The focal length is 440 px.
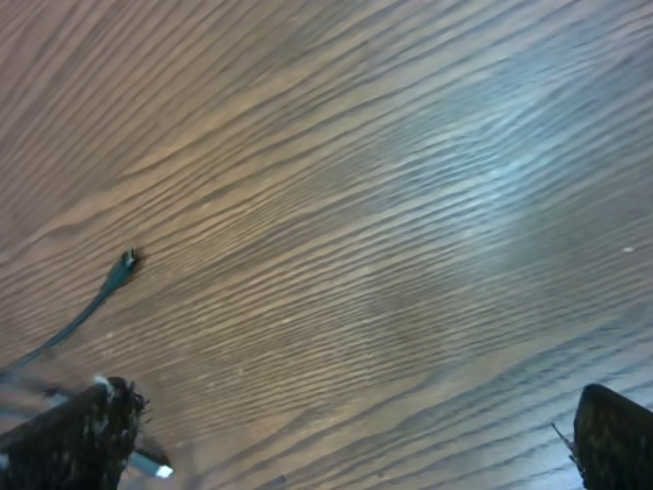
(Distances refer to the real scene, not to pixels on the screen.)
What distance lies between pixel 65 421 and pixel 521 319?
162 mm

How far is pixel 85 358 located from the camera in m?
0.298

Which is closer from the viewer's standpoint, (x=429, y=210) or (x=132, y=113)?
(x=429, y=210)

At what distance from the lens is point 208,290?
250 millimetres

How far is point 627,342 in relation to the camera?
0.163m

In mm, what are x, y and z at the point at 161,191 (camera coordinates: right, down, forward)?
(-93, -31, 258)

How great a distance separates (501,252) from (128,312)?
219mm

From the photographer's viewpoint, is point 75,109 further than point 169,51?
Yes

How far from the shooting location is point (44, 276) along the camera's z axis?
1.011 feet

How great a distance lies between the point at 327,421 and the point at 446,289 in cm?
9.3

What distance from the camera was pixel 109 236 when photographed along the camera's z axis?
0.915ft

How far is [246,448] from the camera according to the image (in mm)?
248

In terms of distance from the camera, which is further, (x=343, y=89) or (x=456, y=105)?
(x=343, y=89)

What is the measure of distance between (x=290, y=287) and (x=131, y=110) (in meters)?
0.141

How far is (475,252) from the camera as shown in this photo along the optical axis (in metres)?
0.186

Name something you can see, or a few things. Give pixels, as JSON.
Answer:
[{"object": "cable plug", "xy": [127, 259]}]

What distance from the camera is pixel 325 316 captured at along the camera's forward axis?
0.719ft

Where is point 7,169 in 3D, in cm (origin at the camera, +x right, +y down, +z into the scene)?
(-21.5, -5.1, 31.6)
